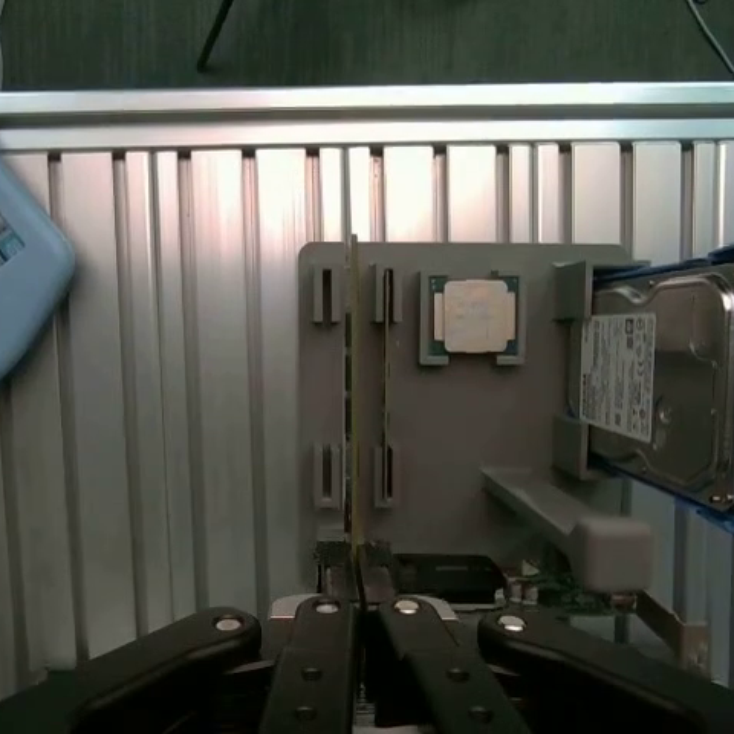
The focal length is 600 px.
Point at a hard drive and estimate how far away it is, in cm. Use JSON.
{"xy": [678, 396], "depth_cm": 26.2}
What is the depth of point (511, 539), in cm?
38.0
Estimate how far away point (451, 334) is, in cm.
35.8
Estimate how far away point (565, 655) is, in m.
0.091
